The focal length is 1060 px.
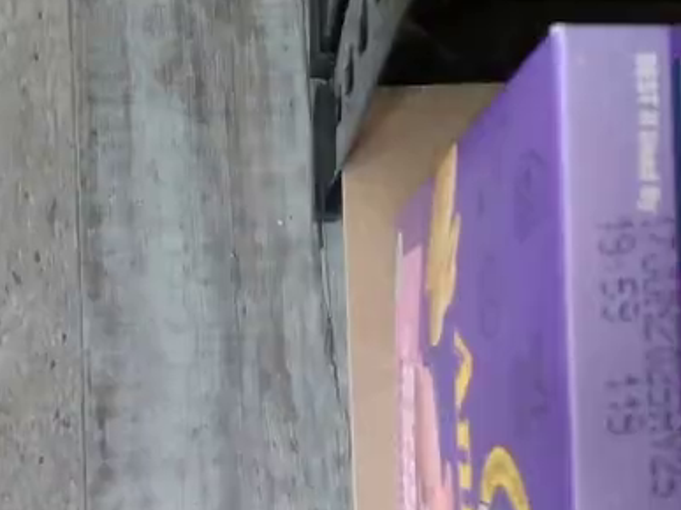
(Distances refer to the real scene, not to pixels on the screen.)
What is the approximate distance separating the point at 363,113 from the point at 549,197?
0.127 metres

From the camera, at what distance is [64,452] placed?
37.6 cm

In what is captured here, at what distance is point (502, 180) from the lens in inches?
5.86

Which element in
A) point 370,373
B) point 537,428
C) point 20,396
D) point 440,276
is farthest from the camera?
point 20,396

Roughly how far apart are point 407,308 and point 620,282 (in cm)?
13.9

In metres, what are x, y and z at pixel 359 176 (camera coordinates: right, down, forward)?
(0.006, -0.024, 0.322)

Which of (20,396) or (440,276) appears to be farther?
(20,396)

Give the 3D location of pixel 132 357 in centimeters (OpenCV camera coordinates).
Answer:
(-7.4, 3.7, 38.2)

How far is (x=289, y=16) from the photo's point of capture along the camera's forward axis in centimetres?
40.0

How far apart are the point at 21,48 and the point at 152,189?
6.9 centimetres

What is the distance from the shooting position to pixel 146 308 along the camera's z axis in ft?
1.260

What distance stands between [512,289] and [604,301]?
2.3 cm

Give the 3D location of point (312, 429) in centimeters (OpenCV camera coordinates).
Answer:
(-1.0, 6.3, 38.5)

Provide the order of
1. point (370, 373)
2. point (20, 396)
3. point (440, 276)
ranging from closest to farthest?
point (440, 276) < point (370, 373) < point (20, 396)

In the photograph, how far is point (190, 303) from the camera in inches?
15.19

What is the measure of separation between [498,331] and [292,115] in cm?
25.8

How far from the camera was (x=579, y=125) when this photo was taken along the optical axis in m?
0.121

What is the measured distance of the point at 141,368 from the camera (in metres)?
0.382

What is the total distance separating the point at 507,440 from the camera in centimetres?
14.5

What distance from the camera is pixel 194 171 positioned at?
0.391 m

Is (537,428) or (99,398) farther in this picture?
(99,398)

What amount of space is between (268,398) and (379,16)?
211 millimetres
